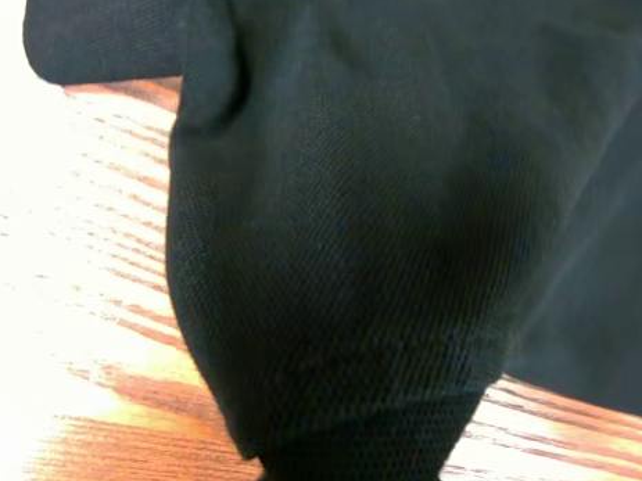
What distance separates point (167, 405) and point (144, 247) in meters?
0.07

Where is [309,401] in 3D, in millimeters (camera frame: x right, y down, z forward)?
(-2, 28, 77)

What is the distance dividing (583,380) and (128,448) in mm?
223

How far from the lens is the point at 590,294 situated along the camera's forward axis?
219 mm

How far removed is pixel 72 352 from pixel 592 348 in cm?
24.2

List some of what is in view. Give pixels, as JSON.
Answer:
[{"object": "black fabric", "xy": [341, 340]}]

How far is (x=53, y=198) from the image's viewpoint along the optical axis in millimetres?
166

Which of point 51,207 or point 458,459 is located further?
point 458,459

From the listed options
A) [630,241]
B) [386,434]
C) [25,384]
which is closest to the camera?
[386,434]

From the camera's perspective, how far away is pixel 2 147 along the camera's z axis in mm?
160

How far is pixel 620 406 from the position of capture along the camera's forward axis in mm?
235

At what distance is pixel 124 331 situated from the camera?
0.595 ft

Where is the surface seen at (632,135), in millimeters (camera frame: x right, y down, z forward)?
(147, -50, 201)

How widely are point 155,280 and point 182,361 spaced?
0.04 metres

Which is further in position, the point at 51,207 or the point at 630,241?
the point at 630,241

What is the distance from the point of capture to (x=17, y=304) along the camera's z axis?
0.17m

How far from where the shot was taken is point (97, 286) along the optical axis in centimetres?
17.6

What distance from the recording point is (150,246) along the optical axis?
0.17m
